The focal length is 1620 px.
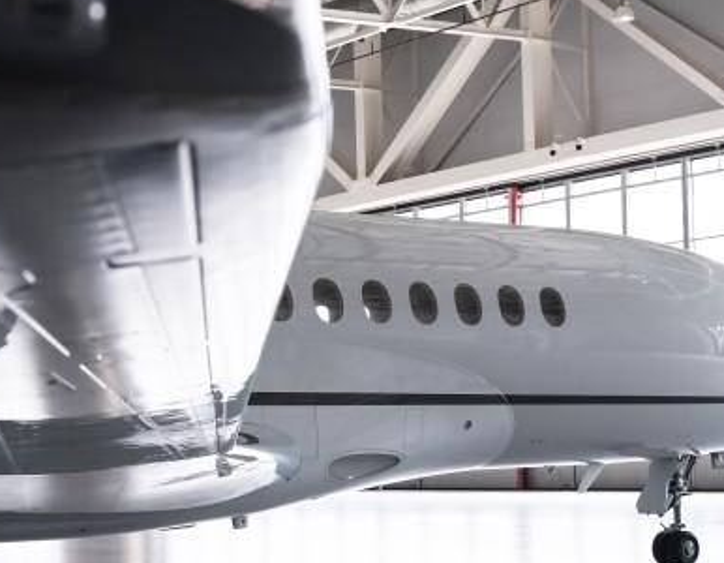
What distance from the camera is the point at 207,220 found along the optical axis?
251 cm

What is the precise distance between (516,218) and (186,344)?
32.6 m

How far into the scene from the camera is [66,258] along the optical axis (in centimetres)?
273

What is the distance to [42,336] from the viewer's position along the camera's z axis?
362 cm

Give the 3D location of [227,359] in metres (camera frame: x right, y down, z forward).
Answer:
(-0.34, 0.20, 4.11)

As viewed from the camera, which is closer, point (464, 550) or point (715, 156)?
point (464, 550)

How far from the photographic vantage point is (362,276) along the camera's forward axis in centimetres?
1066

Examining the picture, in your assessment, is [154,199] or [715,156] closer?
[154,199]

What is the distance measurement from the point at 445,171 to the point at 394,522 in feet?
43.1

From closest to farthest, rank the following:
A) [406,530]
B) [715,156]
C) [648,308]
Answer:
1. [648,308]
2. [406,530]
3. [715,156]

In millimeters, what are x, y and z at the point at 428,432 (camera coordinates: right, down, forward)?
(431, 991, 10739)

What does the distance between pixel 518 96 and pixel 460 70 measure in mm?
1467

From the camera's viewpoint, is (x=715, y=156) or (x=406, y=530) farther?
(x=715, y=156)

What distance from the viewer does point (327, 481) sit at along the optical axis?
983 cm

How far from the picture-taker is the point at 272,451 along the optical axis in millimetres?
9441

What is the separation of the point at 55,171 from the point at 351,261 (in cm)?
850

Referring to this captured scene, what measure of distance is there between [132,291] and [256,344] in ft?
3.16

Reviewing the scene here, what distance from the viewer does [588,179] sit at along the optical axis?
117 feet

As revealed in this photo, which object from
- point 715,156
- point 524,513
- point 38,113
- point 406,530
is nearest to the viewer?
point 38,113

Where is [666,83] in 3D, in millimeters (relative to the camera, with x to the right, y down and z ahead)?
(5968, -3900, 32518)

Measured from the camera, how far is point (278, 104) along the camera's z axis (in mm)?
2033

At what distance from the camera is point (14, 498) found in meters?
7.59

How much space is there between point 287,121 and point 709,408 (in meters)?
11.5
